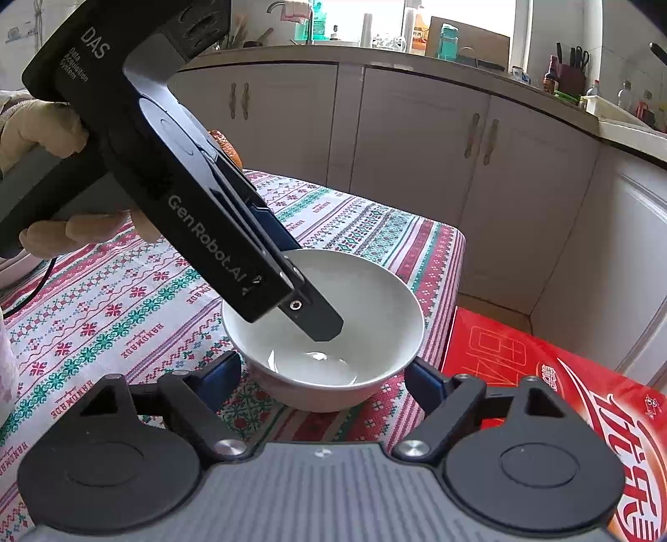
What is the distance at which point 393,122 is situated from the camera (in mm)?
817

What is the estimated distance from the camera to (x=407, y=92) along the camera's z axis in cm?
74.6

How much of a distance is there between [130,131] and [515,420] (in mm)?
127

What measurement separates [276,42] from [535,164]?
50.86 inches

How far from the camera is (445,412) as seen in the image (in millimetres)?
73

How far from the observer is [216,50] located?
107.8cm

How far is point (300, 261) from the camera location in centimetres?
18.5

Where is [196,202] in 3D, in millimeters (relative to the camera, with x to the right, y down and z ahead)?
(-35, -23, 78)

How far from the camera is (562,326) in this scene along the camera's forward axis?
0.668m

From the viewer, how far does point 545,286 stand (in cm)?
85.9

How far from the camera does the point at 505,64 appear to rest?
0.840 m

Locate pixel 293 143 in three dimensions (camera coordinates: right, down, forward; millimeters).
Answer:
(-103, -486, 979)

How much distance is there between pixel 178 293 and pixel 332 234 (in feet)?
0.573

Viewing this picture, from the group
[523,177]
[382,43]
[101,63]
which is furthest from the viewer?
[382,43]

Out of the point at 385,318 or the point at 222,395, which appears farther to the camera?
the point at 385,318

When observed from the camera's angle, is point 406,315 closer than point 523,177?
Yes

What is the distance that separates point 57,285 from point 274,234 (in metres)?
0.237

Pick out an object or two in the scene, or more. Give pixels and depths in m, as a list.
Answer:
- counter (417, 58): 0.656 m
